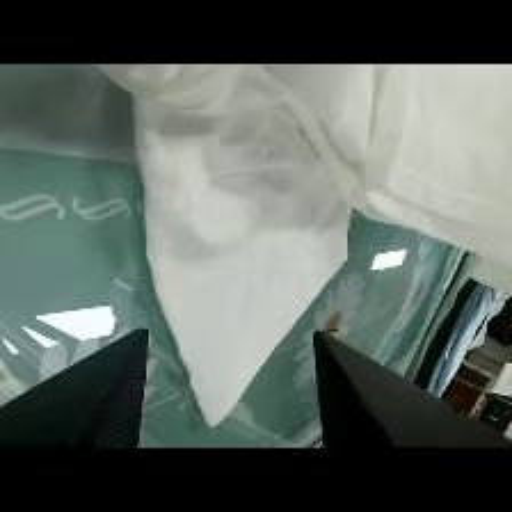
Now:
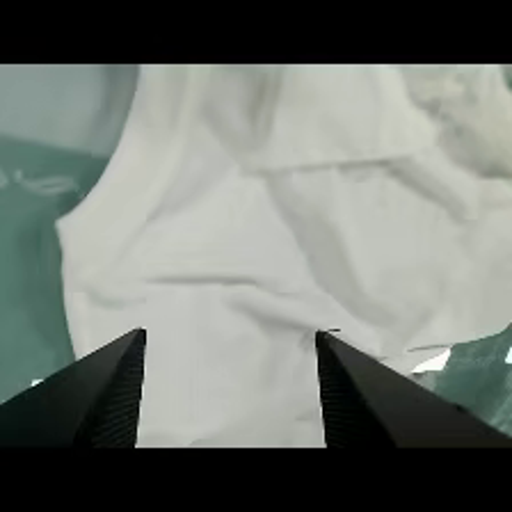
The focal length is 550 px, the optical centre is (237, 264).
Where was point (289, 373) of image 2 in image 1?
[192, 381]
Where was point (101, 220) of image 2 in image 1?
out of view
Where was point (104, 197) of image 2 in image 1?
out of view
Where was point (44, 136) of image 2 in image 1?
out of view
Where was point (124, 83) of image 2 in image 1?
out of view
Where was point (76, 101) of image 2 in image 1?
out of view
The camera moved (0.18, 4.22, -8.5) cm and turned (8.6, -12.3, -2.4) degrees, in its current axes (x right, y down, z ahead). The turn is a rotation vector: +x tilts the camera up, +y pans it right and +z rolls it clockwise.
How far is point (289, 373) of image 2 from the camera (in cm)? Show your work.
Match in image 1: (192, 381)
Lens distortion: small
Corrected for the turn = (192, 381) rotated by (-8.6, 12.3, 2.4) degrees = (305, 472)
Shift in y = 472 - 373 = 99 px
Pixels from centre = 472 - 264 = 208 px
Depth = (focal length · move down - pixels from centre · move ahead) / shift = (550 · 4.22 - 208 · (-8.5)) / 99 = (2321 - (-1768)) / 99 = 4089 / 99 = 41.3 cm
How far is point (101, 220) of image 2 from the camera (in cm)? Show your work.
Match in image 1: out of view, so can't triangulate
Estimated depth ≈ 26.7 cm
